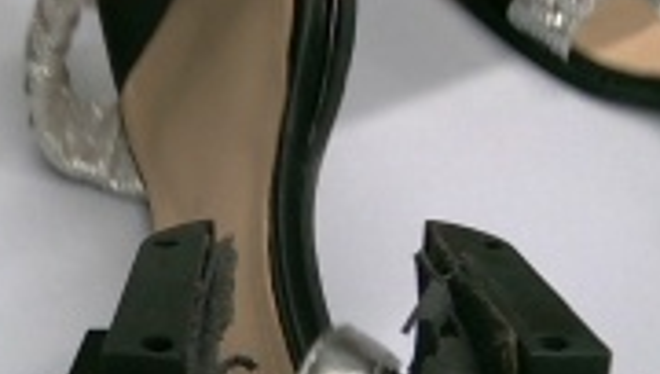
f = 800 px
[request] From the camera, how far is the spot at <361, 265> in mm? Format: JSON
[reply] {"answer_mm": 238}
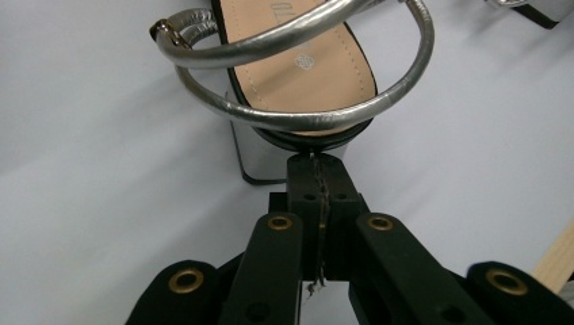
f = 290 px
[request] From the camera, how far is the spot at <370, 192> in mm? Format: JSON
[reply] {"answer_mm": 145}
